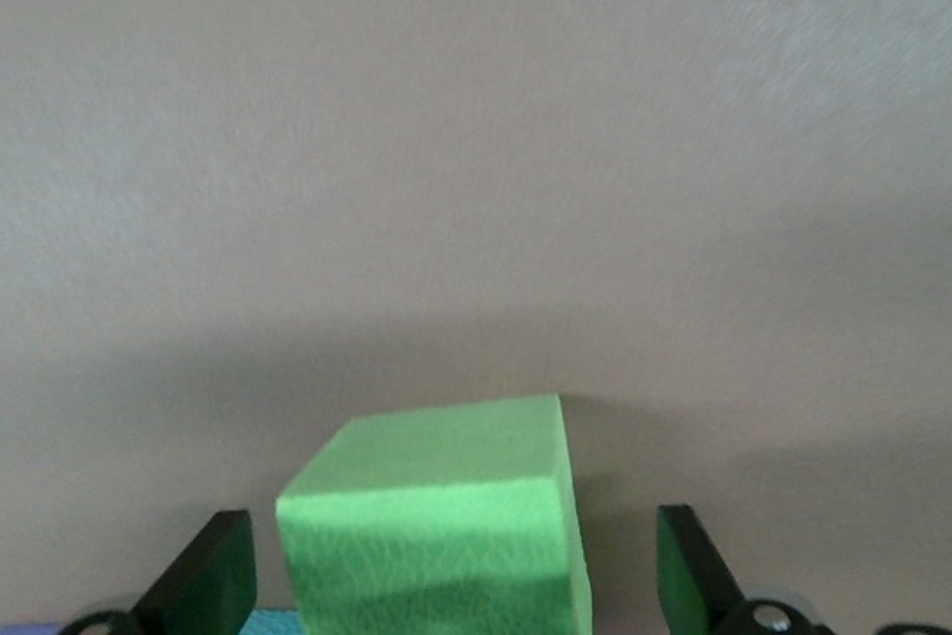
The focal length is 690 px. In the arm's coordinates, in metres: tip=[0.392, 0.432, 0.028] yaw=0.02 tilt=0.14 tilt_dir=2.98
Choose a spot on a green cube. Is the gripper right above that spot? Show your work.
Green cube: pixel (436, 550)
Going straight down, the gripper lands at: (457, 518)
Offset right in the image: about 0.003 m
Offset up in the image: about 0.011 m (measured in the arm's xy plane; from this camera angle, the point appears below the landing spot)
Image right, in the arm's axes = (cos(yaw), sin(yaw)) = (cos(0.02), sin(0.02)) = (1.000, 0.020)
Image up, in the arm's axes = (-sin(yaw), cos(yaw)) = (-0.020, 1.000)
Move = offset right * image right + offset up * image up = 0.003 * (1.000, 0.020) + 0.011 * (-0.020, 1.000) = (0.003, 0.011) m
Goal = tip + move = (0.392, 0.432) + (0.003, 0.011) = (0.395, 0.443) m
Distance to move = sqrt(0.003^2 + 0.011^2) = 0.011 m
Lined up (within 0.02 m)? 0.011 < 0.02, so yes
